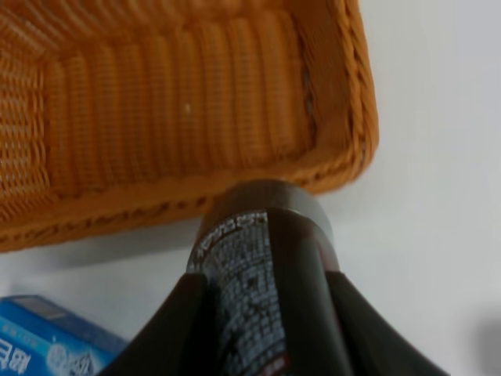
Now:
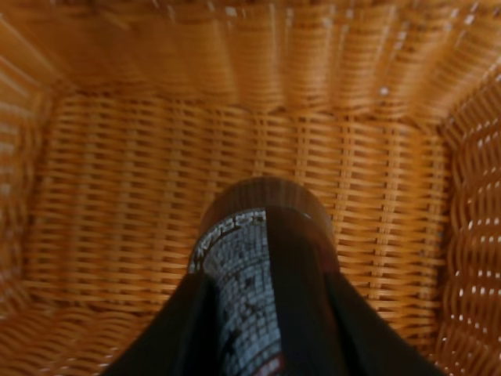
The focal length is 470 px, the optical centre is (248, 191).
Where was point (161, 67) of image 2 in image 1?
[101, 20]
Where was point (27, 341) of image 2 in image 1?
[57, 209]
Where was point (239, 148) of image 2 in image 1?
[167, 62]
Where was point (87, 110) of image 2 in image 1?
[67, 70]
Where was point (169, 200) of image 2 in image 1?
[131, 109]
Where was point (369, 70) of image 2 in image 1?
out of view
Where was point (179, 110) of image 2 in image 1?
[124, 51]
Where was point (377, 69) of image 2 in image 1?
out of view
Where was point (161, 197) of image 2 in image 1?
[125, 109]
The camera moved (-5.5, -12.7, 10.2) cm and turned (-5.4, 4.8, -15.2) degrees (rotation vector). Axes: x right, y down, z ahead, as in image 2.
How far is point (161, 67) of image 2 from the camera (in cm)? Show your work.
Match in image 1: (101, 20)
Lens distortion: small
Without the rotation = (101, 20) rotated by (5.4, -4.8, 15.2) degrees = (110, -78)
Parallax in y = -78 - 67 = -145 px
Pixels from centre = -78 - 191 = -269 px
Depth = (focal length * move down - pixels from centre * move ahead) / parallax = (470 * (-12.7) - (-269) * 10.2) / (-145) = (-5969 - (-2743.8)) / (-145) = -3225.2 / (-145) = 22.2 cm
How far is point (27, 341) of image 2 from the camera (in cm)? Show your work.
Match in image 1: (57, 209)
Lens distortion: small
Without the rotation = (57, 209) rotated by (5.4, -4.8, 15.2) degrees = (17, 107)
Parallax in y = 107 - 341 = -234 px
Pixels from centre = 107 - 191 = -84 px
Depth = (focal length * move down - pixels from centre * move ahead) / parallax = (470 * (-12.7) - (-84) * 10.2) / (-234) = (-5969 - (-856.8)) / (-234) = -5112.2 / (-234) = 21.8 cm
